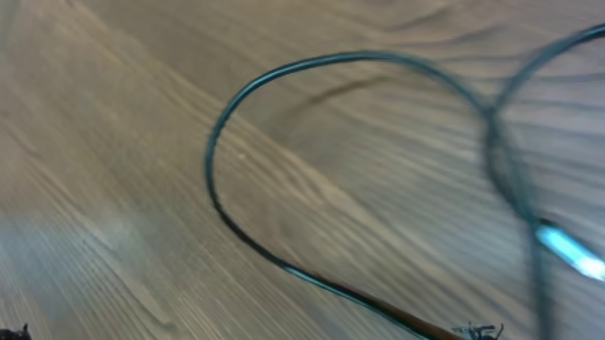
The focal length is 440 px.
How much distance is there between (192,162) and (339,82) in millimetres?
131

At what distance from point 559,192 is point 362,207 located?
0.099 m

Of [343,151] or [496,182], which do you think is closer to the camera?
[496,182]

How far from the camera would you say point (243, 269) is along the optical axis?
0.997ft

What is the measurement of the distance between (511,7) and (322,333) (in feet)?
0.702

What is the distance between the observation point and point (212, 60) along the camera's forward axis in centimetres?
35.2

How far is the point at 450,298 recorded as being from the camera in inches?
9.48

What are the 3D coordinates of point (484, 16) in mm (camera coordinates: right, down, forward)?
(99, -85, 261)

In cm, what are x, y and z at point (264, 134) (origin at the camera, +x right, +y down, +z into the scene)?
(-2.9, -2.5, 31.6)

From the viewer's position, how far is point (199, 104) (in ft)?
1.150

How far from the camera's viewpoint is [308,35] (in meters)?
0.312

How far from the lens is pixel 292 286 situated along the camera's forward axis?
28.4 centimetres

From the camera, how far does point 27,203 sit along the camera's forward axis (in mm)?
450

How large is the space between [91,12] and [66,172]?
0.172 metres

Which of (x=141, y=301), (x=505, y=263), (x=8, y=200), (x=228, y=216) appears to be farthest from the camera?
(x=8, y=200)

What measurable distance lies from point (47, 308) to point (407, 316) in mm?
352

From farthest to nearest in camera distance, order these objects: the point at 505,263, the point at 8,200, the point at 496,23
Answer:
the point at 8,200 → the point at 496,23 → the point at 505,263

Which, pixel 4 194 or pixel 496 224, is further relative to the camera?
pixel 4 194

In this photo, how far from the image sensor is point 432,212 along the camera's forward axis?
25.3cm

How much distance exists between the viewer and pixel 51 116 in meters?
0.454

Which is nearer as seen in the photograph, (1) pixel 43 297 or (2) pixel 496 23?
(2) pixel 496 23

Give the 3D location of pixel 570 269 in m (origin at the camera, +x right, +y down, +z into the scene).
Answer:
(0.126, 0.047, 0.220)

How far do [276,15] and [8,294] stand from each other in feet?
1.346
